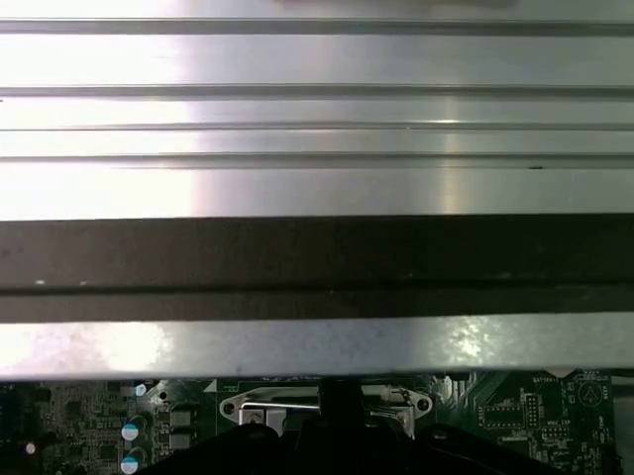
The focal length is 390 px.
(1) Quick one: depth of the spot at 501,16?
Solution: The camera is 228 millimeters from the spot at 501,16.
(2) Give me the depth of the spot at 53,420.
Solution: 187 millimeters.
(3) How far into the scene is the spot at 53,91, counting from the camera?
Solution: Around 222 millimeters.
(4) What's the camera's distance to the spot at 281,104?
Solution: That's 225 millimeters.
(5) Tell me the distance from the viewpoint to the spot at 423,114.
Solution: Close to 227 millimeters.
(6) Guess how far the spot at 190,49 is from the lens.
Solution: That's 224 millimeters.
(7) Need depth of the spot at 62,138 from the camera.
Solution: Depth: 221 millimeters.
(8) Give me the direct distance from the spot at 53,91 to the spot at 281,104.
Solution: Just about 130 millimeters.
